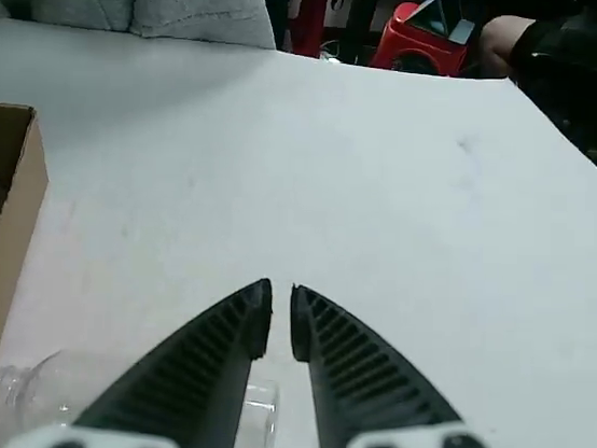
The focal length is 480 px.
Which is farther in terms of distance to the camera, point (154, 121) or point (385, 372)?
point (154, 121)

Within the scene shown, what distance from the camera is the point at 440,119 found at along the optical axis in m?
0.541

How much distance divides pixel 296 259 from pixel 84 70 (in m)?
0.272

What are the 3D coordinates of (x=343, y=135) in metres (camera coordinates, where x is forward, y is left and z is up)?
(0.474, -0.044, 0.087)

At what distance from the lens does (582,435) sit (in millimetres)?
279

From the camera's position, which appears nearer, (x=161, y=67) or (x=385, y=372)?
(x=385, y=372)

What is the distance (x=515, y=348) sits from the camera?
12.53 inches

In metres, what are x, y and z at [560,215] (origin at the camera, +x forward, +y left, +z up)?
(0.450, -0.243, 0.007)

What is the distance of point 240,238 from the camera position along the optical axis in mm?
340

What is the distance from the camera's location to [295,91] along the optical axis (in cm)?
51.4

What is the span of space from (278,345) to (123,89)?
0.931 feet

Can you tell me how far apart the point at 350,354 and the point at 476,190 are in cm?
38.6

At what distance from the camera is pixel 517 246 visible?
0.402 metres

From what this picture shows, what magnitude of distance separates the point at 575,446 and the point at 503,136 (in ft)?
1.170

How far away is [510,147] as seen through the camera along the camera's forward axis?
0.528 metres

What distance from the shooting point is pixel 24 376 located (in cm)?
23.6

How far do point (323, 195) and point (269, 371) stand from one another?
170 mm

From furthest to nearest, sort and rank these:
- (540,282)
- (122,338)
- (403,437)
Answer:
(540,282) > (122,338) > (403,437)

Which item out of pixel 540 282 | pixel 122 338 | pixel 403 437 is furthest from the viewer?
pixel 540 282

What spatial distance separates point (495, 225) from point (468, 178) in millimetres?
66

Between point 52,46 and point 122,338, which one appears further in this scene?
point 52,46

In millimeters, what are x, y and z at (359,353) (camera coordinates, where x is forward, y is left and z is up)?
(105, -13, -28)

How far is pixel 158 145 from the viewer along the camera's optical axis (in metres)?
0.393
